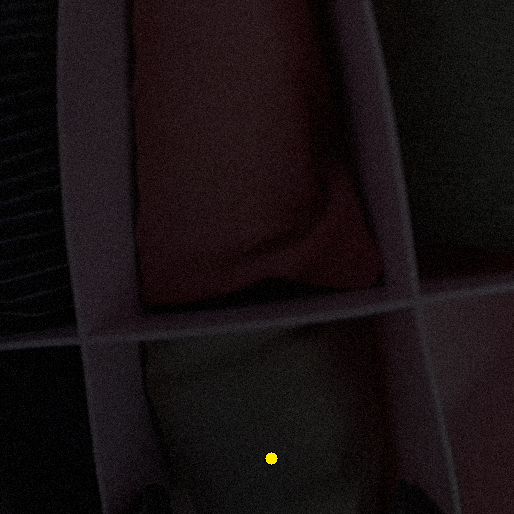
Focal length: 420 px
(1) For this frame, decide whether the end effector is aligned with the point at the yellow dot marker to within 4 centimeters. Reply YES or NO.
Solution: YES.
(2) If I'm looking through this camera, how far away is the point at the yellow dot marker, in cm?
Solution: 8.9 centimeters.
